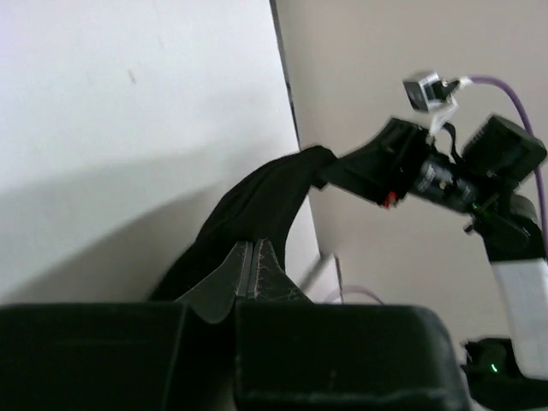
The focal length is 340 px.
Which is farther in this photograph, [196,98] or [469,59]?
[469,59]

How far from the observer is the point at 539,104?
1.914ft

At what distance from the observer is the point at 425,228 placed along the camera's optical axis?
0.78 m

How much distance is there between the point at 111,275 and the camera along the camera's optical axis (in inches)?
14.95

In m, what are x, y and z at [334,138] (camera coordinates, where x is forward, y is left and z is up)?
(0.805, -0.160, 0.169)

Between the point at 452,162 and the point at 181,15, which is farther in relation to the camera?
the point at 181,15

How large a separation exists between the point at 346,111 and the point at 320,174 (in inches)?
16.74

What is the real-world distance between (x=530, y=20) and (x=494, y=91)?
0.373 feet

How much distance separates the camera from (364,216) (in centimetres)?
84.9

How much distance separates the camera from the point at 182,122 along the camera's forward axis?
1.548 feet

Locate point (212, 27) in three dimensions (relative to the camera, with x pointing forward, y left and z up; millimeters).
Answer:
(524, 86, 284)

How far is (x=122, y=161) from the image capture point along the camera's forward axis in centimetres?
39.2

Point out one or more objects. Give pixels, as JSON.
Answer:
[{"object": "dark fabric", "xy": [257, 201]}]

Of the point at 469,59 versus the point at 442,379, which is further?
the point at 469,59

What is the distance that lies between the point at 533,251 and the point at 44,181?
20.91 inches

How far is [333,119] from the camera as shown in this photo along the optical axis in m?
0.79

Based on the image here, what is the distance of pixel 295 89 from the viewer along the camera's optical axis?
31.72 inches

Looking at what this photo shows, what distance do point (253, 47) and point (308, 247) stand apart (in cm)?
45.5
